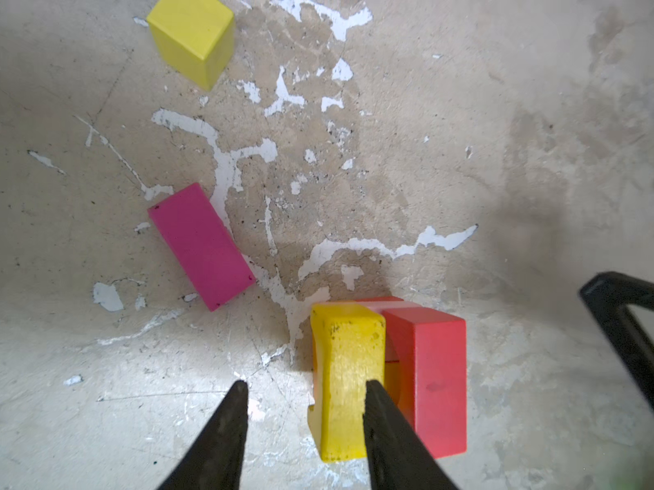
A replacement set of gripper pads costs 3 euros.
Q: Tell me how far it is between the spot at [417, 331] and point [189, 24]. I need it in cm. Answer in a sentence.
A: The real-world distance between the spot at [417, 331] and point [189, 24] is approximately 17.4 centimeters.
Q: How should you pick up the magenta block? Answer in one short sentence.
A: Turn the gripper to line up with the block and grip it gently across its two long sides.
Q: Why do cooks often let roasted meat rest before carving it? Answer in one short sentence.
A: Resting helps the meat keep more of its juices when it is cut.
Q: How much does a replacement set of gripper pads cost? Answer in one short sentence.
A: A replacement set of gripper pads costs 3 euros.
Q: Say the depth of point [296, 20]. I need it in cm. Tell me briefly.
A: In camera coordinates, point [296, 20] has a depth of 17.6 centimeters.
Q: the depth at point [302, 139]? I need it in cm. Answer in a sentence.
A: The distance from the camera to point [302, 139] comes out to 17.6 centimeters.
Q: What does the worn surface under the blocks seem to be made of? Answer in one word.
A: Concrete
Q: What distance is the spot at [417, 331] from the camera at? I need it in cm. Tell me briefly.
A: The depth of the spot at [417, 331] is 13.1 centimeters.
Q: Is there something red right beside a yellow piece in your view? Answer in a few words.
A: Yes, a red block.
